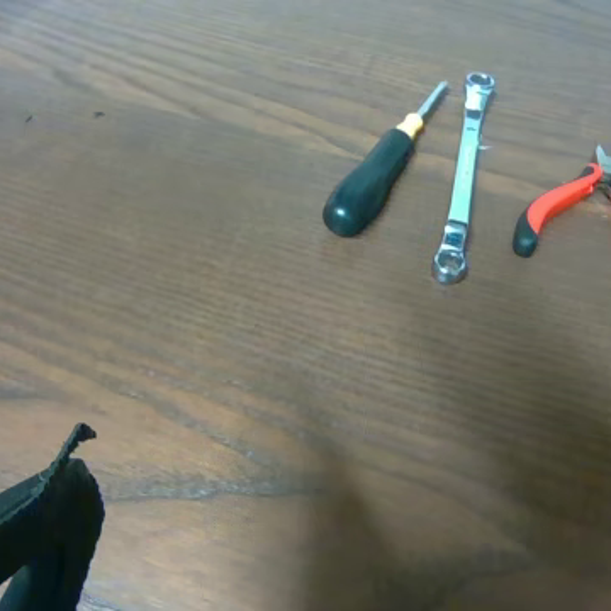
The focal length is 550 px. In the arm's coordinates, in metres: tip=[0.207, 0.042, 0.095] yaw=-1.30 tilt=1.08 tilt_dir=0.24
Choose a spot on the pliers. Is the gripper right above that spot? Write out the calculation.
Pliers: at (603, 175)
Going straight down, the gripper lands at: (340, 607)
Gap right in the picture ≈ 0.139 m
Gap up in the picture ≈ 0.214 m
Picture right, in the arm's axes = (cos(yaw), sin(yaw)) = (cos(-1.30), sin(-1.30)) = (0.267, -0.964)
Picture up, in the arm's axes = (-sin(yaw), cos(yaw)) = (0.964, 0.267)
Move = gap right × picture right + gap up × picture up = 0.139 × (0.267, -0.964) + 0.214 × (0.964, 0.267) = (0.243, -0.077) m
New position = tip + move = (0.207, 0.042) + (0.243, -0.077) = (0.450, -0.035) m
Distance to move = √(0.243² + (-0.077)²) = 0.255 m
Lined up (within 0.02 m)? 0.255 ≥ 0.02, so no
